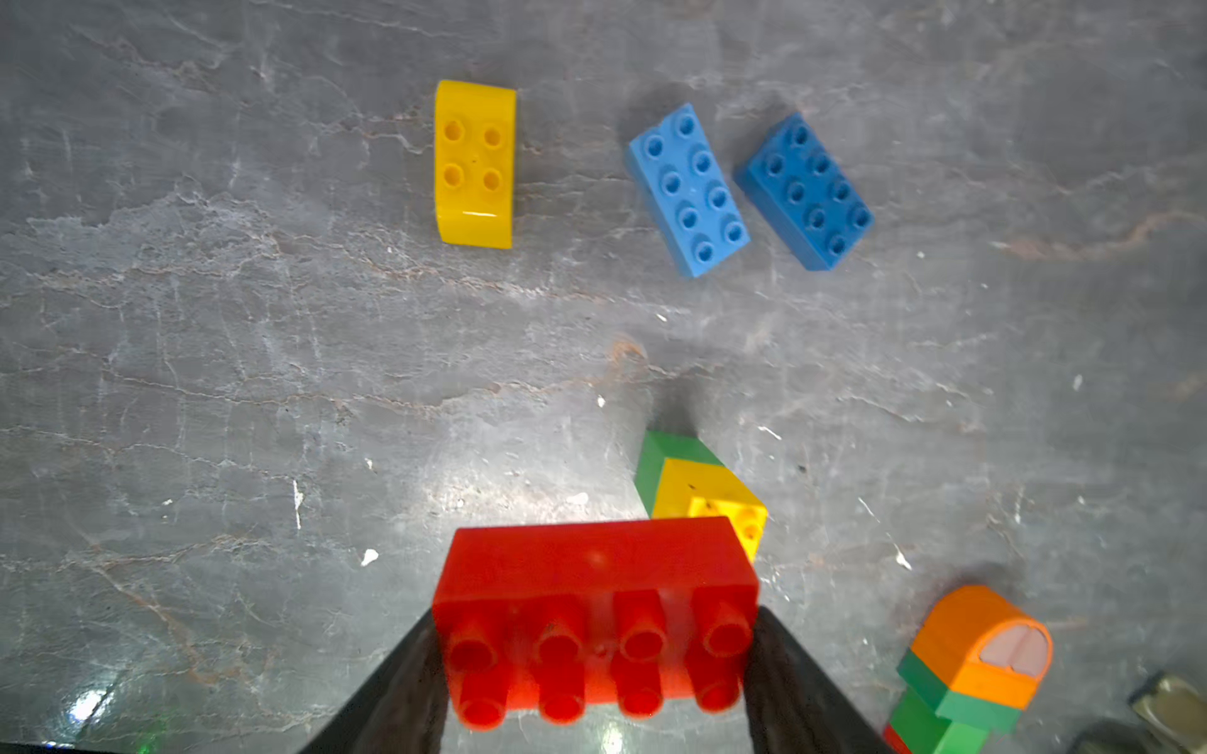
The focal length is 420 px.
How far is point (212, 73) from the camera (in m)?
0.175
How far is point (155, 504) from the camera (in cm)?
20.8
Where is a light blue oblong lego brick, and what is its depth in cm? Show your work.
Location: (672, 166)
Opposite edges: (650, 211), (723, 174)
Span in pixels = √((723 - 650)² + (211 - 174)²) = 82 px
True span ≈ 3.6 cm
Depth = focal length × true span / span in pixels = 420 × 3.6 / 82 = 18.4 cm
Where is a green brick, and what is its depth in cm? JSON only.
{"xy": [962, 708], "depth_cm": 26.8}
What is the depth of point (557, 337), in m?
0.217
